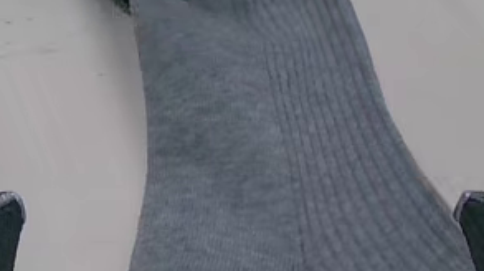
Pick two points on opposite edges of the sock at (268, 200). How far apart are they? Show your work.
Real size ~ 8.6 cm
Endpoints: (146, 196), (444, 206)
Size in pixels = sqrt((444 - 146)**2 + (206 - 196)**2) = 298 px
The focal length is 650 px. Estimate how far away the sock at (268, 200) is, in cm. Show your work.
Distance = focal length * real size / size in pixels = 650 * 8.6 / 298 = 18.8 cm
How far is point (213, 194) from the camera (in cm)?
19.2
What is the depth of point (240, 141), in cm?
20.4
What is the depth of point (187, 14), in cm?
23.9
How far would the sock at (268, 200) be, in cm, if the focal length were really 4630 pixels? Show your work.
Distance = focal length * real size / size in pixels = 4630 * 8.6 / 298 = 133.6 cm
